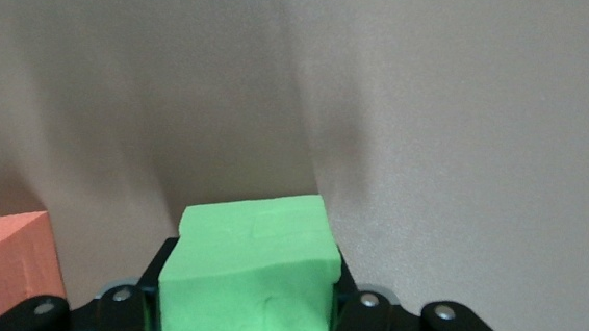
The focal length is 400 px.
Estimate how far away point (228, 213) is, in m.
0.164
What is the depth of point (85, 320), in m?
0.110
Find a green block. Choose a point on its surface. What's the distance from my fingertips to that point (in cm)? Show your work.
Where the fingertips would meet: at (252, 274), depth ≈ 16.4 cm
Green block: at (252, 269), depth ≈ 12.3 cm
Ahead = object depth − fingertip depth = 12.3 − 16.4 = -4.1 cm
Right of the fingertips ≈ 0.3 cm
Down from the fingertips ≈ -1.7 cm
Distance = √(ahead² + right² + down²) = √((-4.1)² + 0.3² + (-1.7)²) = 4.4 cm
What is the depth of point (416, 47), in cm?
17.2
